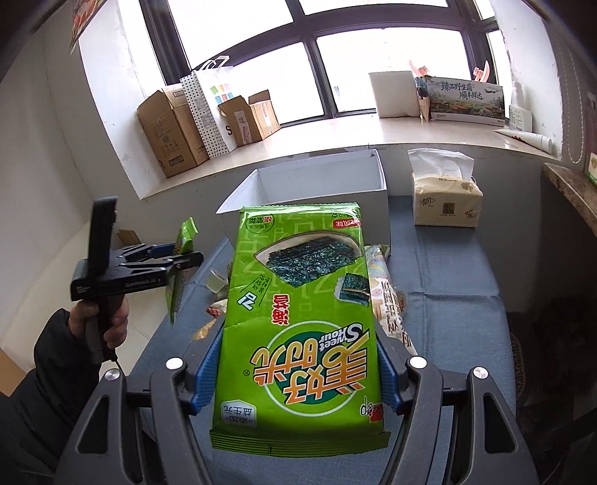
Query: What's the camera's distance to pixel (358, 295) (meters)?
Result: 0.10 m
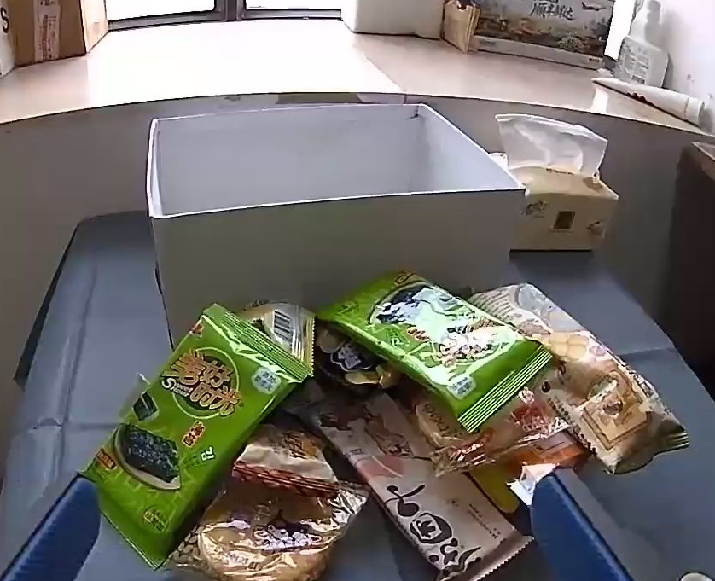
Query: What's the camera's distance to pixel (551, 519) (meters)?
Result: 0.10 m
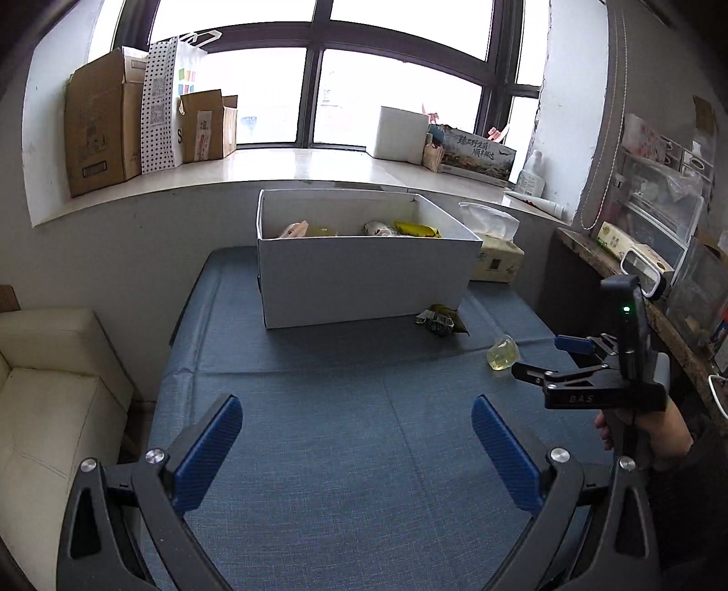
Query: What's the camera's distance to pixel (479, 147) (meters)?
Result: 0.73 m
